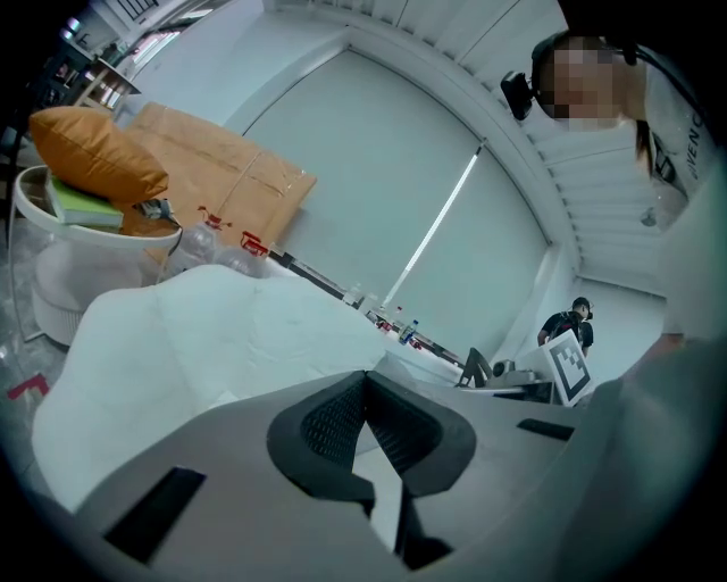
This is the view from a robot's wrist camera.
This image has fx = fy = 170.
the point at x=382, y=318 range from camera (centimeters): 151.8
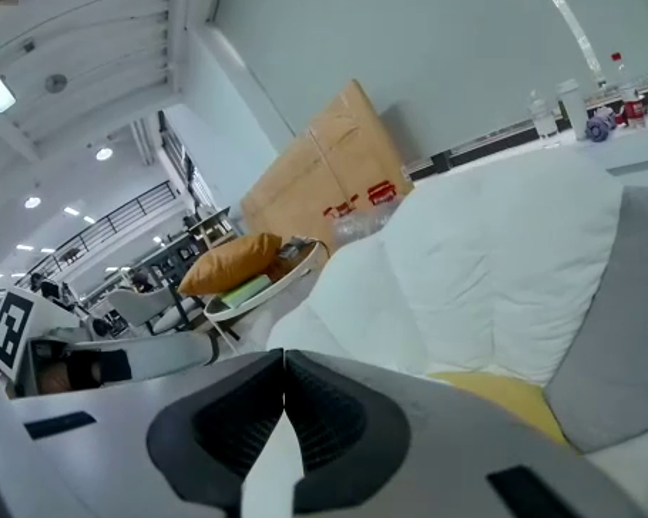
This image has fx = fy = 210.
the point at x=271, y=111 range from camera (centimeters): 156.0
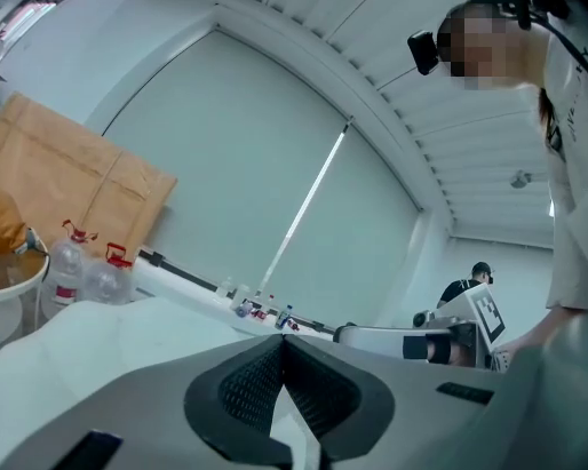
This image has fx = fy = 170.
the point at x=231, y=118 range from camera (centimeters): 131.1
